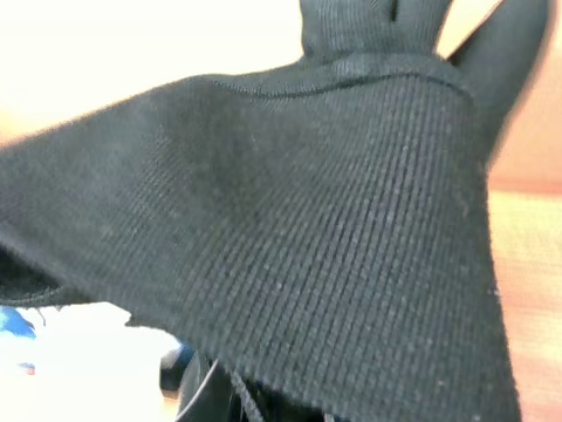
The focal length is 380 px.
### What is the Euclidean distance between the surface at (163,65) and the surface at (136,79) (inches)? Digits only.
1.6

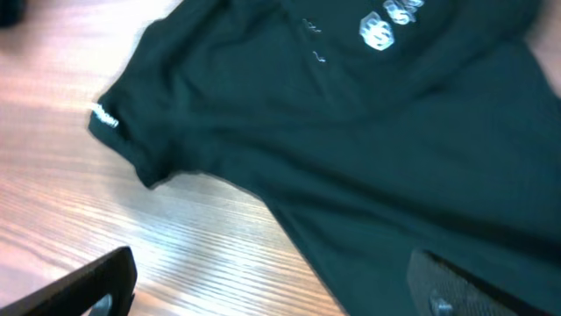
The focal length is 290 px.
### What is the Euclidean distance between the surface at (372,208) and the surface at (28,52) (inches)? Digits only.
20.3

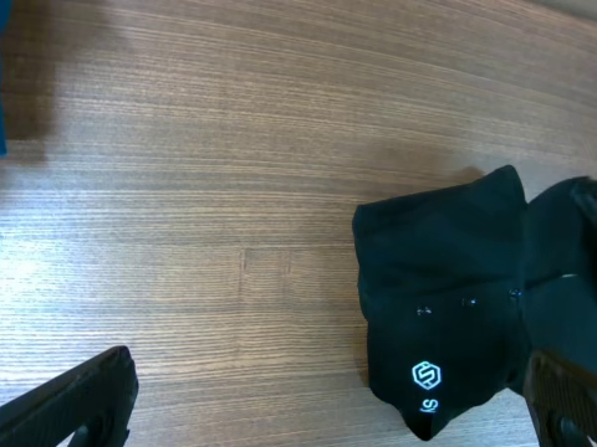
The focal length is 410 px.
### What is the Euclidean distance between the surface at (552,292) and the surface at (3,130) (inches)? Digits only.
16.0

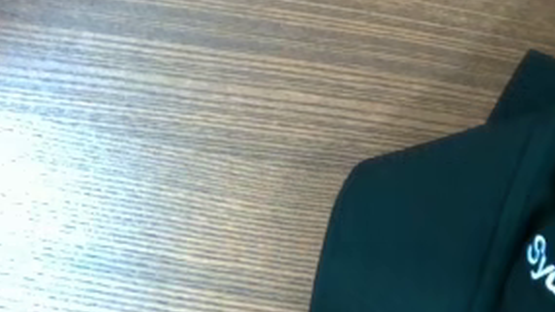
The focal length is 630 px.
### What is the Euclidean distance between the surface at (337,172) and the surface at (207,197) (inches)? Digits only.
2.0

